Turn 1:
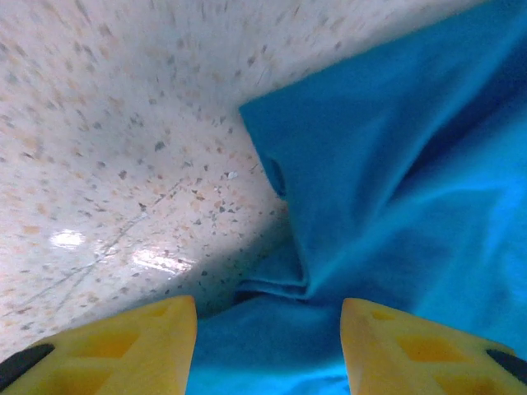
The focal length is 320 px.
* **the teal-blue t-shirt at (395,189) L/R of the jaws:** right
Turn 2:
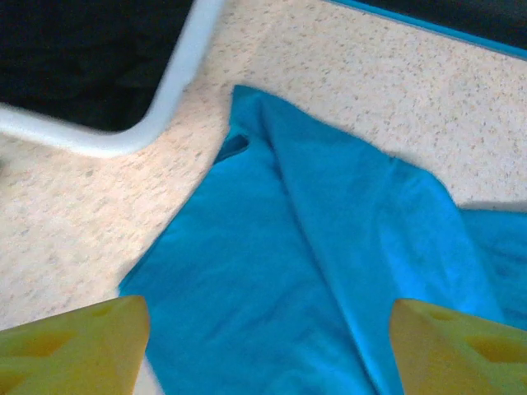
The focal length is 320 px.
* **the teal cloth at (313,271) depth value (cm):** 28.3
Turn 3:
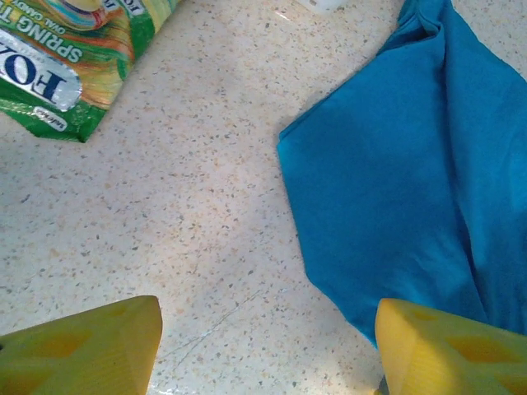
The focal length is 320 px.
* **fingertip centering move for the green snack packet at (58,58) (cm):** left: 15.1 / up: 5.9
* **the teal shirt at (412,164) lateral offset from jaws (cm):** right: 13.2
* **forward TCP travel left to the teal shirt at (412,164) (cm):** 21.2
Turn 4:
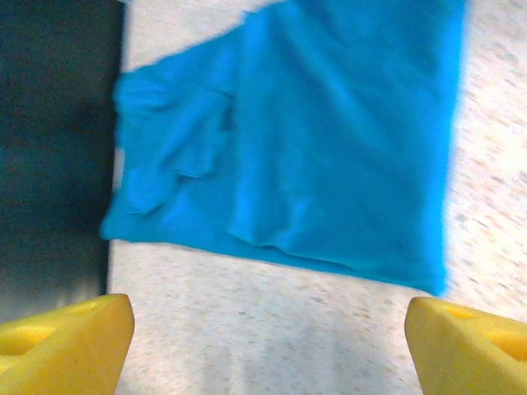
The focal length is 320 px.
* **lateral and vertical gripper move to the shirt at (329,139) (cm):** right: 4.5 / up: 0.2
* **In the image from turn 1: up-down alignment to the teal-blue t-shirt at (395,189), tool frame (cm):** up: 1.6
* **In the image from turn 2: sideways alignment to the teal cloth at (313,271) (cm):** right: 4.0
